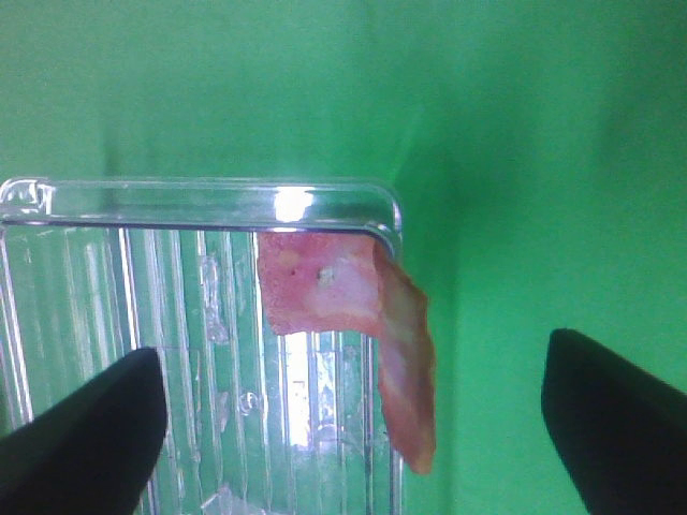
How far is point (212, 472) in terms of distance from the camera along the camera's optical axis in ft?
0.774

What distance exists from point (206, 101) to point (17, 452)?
146 mm

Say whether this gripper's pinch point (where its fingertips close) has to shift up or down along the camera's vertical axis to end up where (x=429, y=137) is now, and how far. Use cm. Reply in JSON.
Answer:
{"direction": "up", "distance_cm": 6.6}

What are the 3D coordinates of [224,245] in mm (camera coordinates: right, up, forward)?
(-47, -3, 210)

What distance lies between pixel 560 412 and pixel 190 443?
0.175 m

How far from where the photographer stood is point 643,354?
0.615 ft

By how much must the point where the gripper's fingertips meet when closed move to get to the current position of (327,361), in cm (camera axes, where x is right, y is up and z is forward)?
(-0.6, -1.7, 9.1)

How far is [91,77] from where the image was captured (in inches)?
8.06

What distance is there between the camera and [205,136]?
20.1 cm

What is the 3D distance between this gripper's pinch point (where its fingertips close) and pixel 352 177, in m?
0.091

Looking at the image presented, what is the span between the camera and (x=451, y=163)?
7.34 inches

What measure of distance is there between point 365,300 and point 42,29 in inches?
6.25

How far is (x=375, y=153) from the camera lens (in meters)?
0.191

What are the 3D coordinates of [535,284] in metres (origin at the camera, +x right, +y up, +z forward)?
(0.067, -0.016, 0.190)

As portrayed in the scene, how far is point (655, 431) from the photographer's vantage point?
81mm

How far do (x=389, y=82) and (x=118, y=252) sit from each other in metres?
0.126

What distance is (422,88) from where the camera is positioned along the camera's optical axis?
0.182 metres

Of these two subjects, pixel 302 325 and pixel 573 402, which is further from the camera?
pixel 302 325

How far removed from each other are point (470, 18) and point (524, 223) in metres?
0.070

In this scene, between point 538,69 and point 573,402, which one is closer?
point 573,402

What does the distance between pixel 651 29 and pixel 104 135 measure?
19.3 centimetres

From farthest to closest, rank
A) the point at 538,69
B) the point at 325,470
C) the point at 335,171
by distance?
the point at 325,470, the point at 335,171, the point at 538,69

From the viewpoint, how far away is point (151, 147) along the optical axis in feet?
0.678

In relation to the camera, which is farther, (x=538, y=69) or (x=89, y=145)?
(x=89, y=145)

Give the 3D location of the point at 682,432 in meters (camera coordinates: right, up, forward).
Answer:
(0.049, -0.028, 0.079)

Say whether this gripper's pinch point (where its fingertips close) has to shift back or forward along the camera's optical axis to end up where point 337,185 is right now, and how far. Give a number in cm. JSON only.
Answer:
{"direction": "forward", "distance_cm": 7.5}

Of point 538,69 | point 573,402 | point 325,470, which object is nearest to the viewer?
point 573,402
